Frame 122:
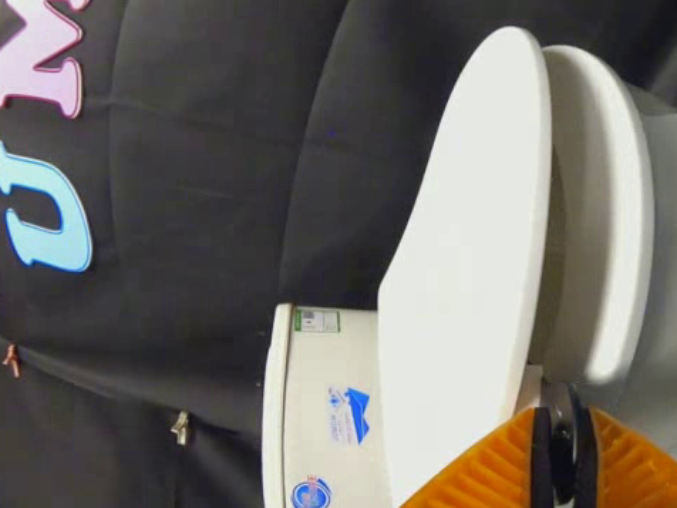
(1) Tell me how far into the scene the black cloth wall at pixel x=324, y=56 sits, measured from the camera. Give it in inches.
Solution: 26.6
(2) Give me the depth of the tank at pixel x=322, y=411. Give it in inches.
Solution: 22.4
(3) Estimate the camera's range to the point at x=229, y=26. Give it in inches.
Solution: 25.5
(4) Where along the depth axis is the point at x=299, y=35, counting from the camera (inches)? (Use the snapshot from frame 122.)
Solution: 25.7
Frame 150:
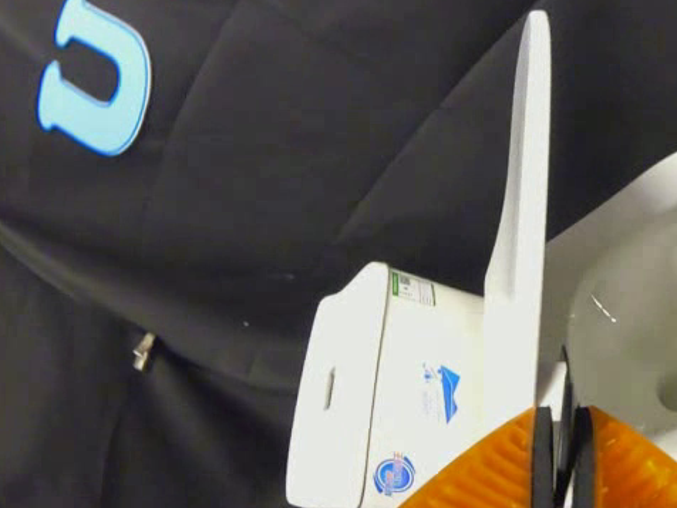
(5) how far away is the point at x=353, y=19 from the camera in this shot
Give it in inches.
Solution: 24.6
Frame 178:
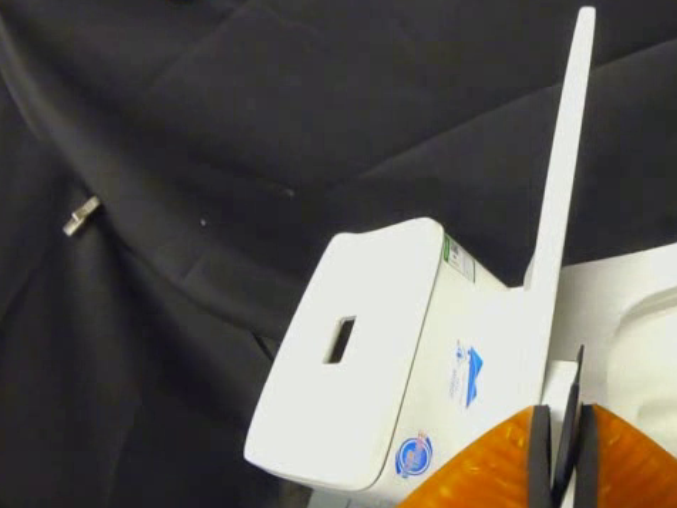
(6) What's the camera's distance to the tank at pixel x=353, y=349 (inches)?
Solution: 20.3
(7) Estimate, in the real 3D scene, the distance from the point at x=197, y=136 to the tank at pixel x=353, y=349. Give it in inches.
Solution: 27.5
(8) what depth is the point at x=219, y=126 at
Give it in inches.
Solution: 36.5
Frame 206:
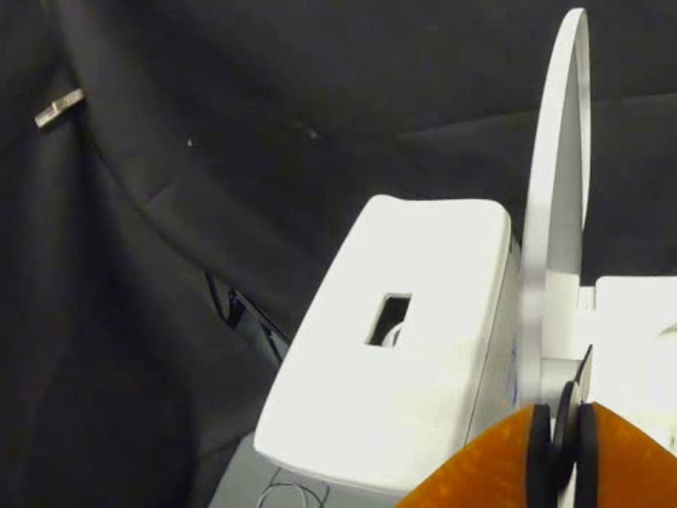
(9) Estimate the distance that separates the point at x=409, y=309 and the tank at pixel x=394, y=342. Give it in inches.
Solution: 1.7
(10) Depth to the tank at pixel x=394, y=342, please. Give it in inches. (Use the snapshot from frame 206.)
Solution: 18.0
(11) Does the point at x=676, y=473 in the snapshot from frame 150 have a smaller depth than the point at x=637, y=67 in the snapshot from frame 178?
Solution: yes
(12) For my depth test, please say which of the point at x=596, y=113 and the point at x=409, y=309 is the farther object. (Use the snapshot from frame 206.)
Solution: point at x=596, y=113
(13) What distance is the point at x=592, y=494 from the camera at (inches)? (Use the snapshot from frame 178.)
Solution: 3.2
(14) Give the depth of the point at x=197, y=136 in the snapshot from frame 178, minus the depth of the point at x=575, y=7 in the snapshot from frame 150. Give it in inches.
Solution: 17.9
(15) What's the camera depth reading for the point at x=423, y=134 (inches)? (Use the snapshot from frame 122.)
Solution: 29.9
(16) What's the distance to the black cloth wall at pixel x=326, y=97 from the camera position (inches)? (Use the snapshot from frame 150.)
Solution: 29.1
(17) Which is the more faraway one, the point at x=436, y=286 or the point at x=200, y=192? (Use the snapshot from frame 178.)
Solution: point at x=200, y=192
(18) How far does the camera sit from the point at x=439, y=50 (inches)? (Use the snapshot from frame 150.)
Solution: 24.9
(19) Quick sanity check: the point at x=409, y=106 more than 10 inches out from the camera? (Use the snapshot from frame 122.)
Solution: yes
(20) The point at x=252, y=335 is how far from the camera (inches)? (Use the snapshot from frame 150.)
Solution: 52.7
